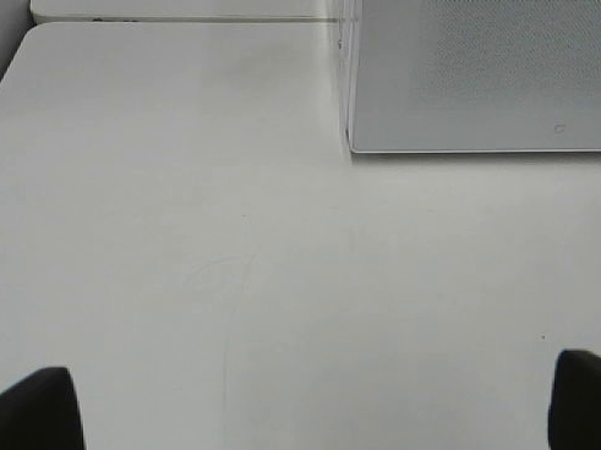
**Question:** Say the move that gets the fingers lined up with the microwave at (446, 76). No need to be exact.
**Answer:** Right by 11 cm, then up by 4 cm

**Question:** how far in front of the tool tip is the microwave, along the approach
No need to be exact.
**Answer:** About 39 cm

